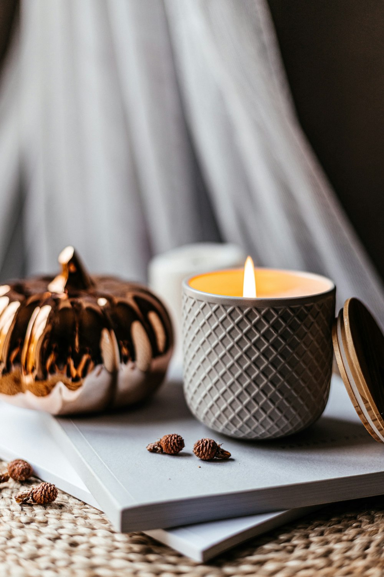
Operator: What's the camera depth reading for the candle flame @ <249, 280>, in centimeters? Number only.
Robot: 52.9
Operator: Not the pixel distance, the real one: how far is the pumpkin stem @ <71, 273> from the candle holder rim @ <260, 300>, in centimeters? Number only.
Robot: 14.1
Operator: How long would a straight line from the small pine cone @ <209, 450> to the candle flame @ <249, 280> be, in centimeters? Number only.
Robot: 10.1
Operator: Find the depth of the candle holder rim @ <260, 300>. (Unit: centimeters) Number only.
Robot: 49.0
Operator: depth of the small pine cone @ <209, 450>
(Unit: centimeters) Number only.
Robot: 49.8
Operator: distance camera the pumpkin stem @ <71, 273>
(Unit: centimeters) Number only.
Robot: 57.3
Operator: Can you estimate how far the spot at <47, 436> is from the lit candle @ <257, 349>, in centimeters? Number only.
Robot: 15.3
